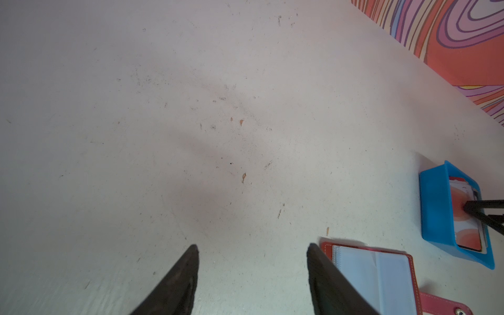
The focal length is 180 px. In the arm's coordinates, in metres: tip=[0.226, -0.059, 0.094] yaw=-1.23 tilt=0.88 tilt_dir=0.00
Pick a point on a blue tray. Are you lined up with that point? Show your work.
Blue tray: at (438, 232)
Going straight down, the gripper lands at: (217, 241)
Offset right in the image ≈ 0.317 m
Offset up in the image ≈ 0.001 m
Image right, in the arm's axes = (cos(yaw), sin(yaw)) = (cos(-1.23), sin(-1.23)) = (0.334, -0.942)
Image up, in the arm's axes = (-sin(yaw), cos(yaw)) = (0.942, 0.334)
Move = offset right · image right + offset up · image up = 0.317 · (0.334, -0.942) + 0.001 · (0.942, 0.334) = (0.107, -0.298) m
Goal = tip + move = (0.226, -0.059) + (0.107, -0.298) = (0.333, -0.357) m
Distance to move = √(0.107² + (-0.298)²) = 0.317 m
Lined up (within 0.02 m)? 0.317 ≥ 0.02, so no
